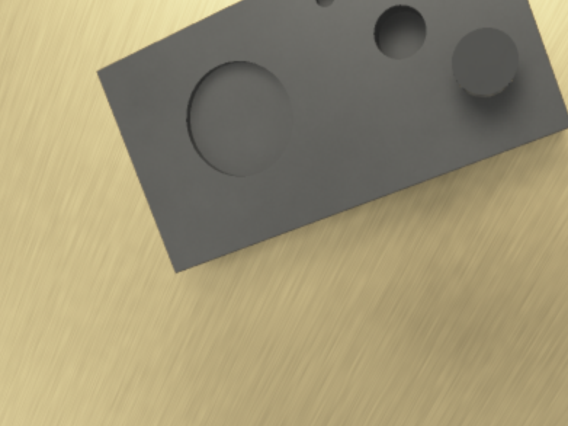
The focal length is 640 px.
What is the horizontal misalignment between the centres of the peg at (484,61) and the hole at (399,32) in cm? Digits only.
3.0
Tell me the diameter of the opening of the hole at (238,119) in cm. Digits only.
4.0
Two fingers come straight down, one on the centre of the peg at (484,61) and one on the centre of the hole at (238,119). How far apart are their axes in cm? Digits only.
8.5
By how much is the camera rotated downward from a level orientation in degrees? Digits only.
72
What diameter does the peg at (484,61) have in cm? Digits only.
2.0
